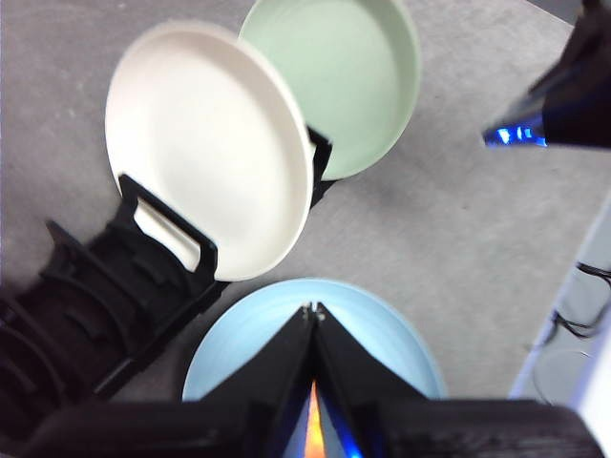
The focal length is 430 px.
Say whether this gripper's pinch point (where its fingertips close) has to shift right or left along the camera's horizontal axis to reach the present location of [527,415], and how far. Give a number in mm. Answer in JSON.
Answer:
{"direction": "right", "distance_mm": 27}

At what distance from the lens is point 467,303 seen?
425mm

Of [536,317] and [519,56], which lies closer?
[536,317]

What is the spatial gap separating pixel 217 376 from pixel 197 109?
0.712 feet

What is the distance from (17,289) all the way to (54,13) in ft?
1.346

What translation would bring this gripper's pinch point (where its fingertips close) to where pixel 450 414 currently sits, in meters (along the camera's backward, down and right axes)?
(0.078, -0.004, 0.017)

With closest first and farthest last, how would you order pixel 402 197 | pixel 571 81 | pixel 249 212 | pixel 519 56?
pixel 571 81, pixel 249 212, pixel 402 197, pixel 519 56

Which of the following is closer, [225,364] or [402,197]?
[225,364]

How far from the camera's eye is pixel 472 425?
5.3cm

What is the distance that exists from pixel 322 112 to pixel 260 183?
0.146 m

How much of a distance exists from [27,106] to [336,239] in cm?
37.6

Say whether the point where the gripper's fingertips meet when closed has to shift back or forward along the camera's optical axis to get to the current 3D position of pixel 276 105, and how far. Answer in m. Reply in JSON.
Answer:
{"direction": "forward", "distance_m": 0.180}

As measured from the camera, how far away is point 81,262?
36.7 centimetres

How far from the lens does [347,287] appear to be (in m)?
0.386

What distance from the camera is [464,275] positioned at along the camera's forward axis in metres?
0.442

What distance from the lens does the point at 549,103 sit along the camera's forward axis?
245 millimetres

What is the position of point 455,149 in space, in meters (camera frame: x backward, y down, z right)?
(-0.546, -0.101, 0.180)

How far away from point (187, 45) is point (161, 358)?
0.814 feet

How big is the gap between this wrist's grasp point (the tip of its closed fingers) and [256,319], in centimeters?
25.1

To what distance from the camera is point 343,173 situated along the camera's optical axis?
1.436 feet

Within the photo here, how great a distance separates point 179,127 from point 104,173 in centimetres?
13.3

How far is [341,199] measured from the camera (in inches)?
18.77

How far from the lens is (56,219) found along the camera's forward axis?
0.414 meters

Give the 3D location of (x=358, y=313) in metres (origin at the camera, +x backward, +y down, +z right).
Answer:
(-0.387, 0.075, 0.041)

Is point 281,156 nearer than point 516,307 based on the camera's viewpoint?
Yes

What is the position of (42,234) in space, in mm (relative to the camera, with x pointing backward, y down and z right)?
(-403, 4, -250)

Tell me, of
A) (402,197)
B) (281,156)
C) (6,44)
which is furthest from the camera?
(6,44)
